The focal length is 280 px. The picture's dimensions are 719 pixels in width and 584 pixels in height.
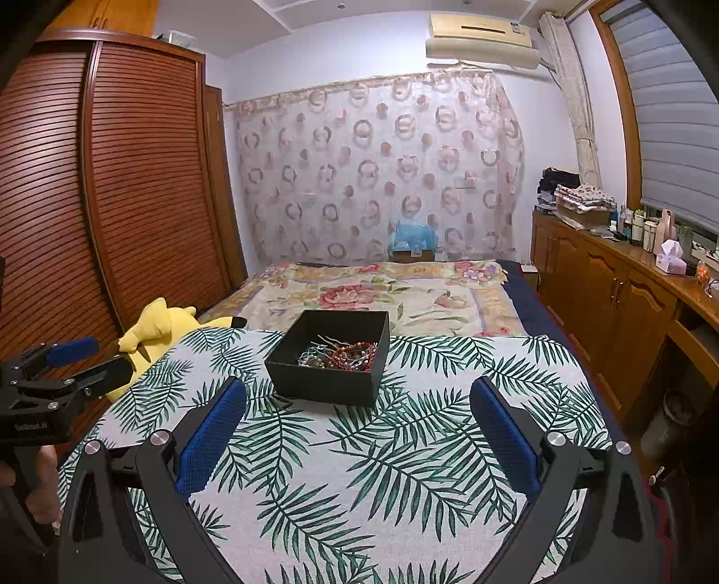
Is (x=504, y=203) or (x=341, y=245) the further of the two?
(x=341, y=245)

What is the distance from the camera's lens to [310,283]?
1.466 meters

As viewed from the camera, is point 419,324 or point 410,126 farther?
point 410,126

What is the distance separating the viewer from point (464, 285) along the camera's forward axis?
1.238 m

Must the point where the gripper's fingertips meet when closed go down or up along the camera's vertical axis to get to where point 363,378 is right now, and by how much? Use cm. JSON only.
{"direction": "down", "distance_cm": 4.2}

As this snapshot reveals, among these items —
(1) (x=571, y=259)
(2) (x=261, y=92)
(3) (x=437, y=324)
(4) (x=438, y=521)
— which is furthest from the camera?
(2) (x=261, y=92)

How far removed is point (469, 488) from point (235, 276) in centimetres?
156.9

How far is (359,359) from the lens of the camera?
0.330 meters

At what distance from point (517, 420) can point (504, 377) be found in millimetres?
278

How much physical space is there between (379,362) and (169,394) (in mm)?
323

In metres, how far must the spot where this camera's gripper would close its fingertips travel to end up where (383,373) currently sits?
0.234

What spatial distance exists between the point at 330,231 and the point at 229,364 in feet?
6.360

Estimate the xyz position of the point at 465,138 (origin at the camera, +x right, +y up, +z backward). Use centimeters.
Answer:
(79.8, 123.0, -168.6)

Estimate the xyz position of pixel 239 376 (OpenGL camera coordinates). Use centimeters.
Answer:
(-17.5, -10.8, -37.3)

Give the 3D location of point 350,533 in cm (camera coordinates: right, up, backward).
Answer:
(-0.7, -19.1, -17.1)

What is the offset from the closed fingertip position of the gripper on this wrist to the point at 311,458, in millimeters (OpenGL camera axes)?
(-49, -121, -117)

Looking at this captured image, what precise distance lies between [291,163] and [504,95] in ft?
5.925

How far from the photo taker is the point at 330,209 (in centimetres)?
212.9

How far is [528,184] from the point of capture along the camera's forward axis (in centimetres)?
173.2

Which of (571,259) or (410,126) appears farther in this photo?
(410,126)

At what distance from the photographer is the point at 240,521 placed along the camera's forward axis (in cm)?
17.7

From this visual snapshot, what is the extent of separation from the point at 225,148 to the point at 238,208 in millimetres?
590

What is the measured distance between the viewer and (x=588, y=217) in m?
1.128

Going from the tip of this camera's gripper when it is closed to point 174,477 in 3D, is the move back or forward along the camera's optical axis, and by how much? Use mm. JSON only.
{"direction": "back", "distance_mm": 77}

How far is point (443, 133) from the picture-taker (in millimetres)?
1715

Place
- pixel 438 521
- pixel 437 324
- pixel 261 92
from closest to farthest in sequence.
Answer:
pixel 438 521
pixel 437 324
pixel 261 92

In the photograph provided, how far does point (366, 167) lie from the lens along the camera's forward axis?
76.60 inches
